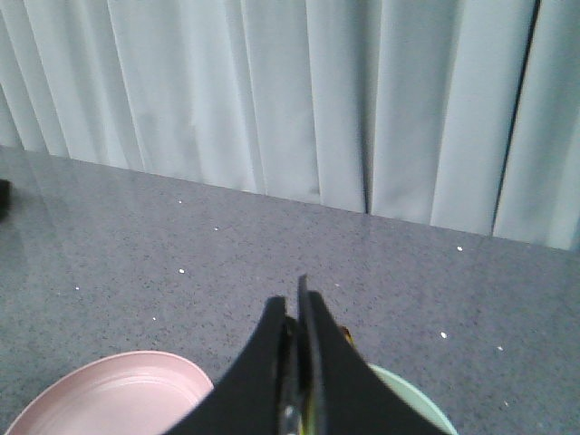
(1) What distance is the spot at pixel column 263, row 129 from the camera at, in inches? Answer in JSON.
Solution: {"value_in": 30.8}
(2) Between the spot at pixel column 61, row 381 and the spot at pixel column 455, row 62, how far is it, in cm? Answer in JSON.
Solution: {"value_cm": 59.8}
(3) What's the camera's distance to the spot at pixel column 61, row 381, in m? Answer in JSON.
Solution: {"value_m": 0.459}
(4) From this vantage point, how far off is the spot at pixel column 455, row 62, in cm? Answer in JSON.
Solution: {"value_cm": 59.3}
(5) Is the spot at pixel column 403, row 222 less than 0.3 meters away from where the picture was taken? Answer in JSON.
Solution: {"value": false}
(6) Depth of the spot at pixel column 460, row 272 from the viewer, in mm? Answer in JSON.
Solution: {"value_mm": 613}
